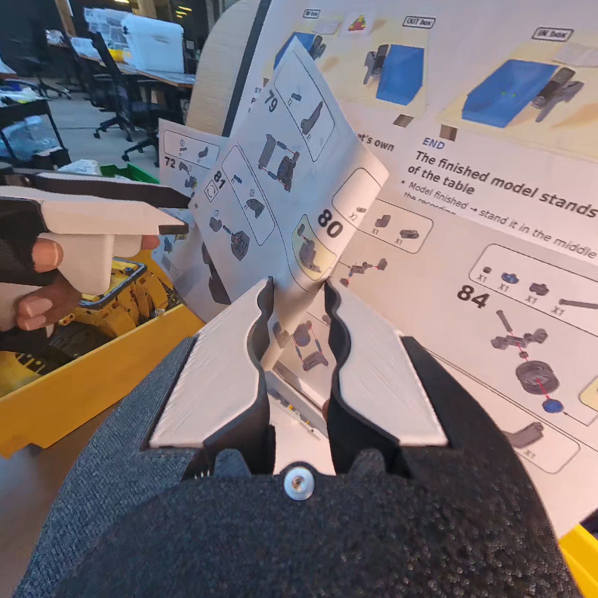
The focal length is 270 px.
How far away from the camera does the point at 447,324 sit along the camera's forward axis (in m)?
0.132

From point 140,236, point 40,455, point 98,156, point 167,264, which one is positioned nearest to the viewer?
point 140,236

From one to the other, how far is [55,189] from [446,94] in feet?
0.783

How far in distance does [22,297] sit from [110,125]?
4390mm

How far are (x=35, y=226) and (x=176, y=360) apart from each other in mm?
121

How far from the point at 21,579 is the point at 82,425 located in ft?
0.411

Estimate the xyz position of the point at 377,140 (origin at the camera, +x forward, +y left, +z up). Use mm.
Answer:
(152, -43, 86)

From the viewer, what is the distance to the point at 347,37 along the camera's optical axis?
0.528 ft

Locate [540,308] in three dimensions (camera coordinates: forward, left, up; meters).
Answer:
(0.113, -0.102, -0.004)

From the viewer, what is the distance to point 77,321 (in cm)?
30.8

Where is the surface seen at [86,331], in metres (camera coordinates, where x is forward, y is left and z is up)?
(0.311, 0.240, -0.037)

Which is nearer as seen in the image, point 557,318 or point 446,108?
point 557,318

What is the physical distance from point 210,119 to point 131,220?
0.134m

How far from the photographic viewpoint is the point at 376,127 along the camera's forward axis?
0.500 ft

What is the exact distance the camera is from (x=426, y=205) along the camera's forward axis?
5.42 inches

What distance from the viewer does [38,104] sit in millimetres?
1621

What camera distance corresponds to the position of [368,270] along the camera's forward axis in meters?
0.153

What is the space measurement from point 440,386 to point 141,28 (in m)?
4.426

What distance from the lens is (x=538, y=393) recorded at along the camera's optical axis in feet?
0.374

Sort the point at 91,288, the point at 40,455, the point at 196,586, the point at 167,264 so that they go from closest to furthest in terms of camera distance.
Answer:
the point at 196,586, the point at 91,288, the point at 167,264, the point at 40,455

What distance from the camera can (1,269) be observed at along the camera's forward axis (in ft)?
0.482

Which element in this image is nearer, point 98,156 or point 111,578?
point 111,578

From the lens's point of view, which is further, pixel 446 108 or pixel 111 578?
pixel 446 108
